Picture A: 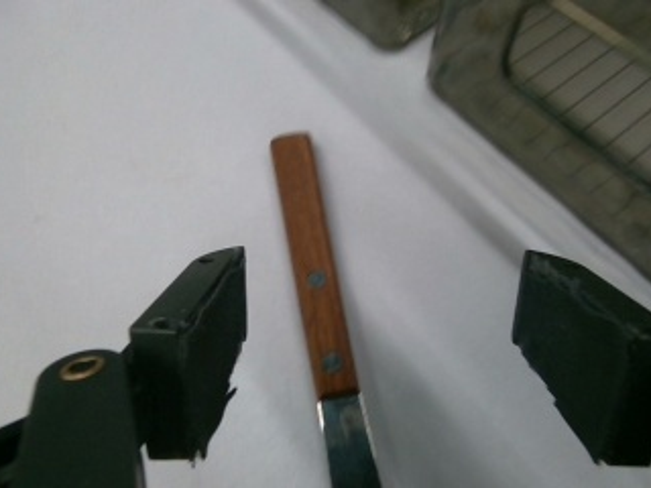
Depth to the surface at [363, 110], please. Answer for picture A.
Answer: 18.2 cm
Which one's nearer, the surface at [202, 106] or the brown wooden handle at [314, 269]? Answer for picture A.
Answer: The brown wooden handle at [314, 269]
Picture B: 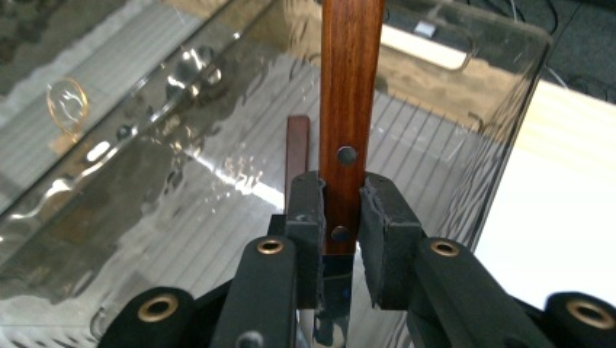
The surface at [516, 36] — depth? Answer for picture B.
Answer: 17.5 cm
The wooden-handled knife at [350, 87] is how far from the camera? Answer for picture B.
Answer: 7.8 cm
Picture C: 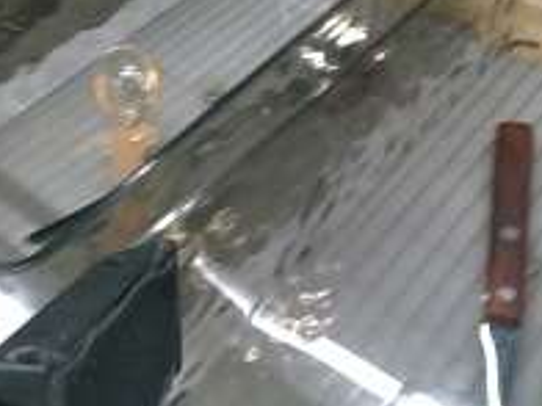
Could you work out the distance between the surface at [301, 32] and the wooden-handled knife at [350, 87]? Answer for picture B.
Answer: 18.6 cm
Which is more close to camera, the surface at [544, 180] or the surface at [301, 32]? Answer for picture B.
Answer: The surface at [544, 180]
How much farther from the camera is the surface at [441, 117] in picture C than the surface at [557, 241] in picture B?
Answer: 8.1 cm
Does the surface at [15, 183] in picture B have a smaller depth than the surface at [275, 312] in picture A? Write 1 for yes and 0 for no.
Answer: 0
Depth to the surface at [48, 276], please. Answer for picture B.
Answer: 16.6 cm
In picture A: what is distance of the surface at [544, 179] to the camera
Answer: 15.6 cm
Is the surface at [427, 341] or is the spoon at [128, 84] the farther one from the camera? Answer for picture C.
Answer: The spoon at [128, 84]
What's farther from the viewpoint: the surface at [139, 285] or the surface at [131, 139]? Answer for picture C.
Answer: The surface at [131, 139]
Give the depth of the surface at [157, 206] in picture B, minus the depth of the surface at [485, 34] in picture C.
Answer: -8.1 cm
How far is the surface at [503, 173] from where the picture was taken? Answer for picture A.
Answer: 16.4 cm
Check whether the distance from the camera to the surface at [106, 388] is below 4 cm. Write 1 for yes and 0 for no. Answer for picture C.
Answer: 0
